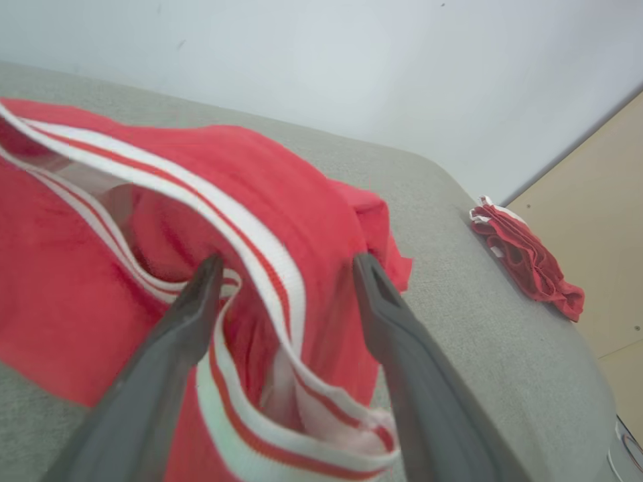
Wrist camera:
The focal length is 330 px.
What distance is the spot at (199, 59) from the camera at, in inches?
18.0
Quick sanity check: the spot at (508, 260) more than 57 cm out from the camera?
Nope
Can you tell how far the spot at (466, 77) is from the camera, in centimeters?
74.3
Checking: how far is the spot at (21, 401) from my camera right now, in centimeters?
11.2
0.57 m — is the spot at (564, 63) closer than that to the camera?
Nope
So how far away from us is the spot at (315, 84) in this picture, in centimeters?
58.0
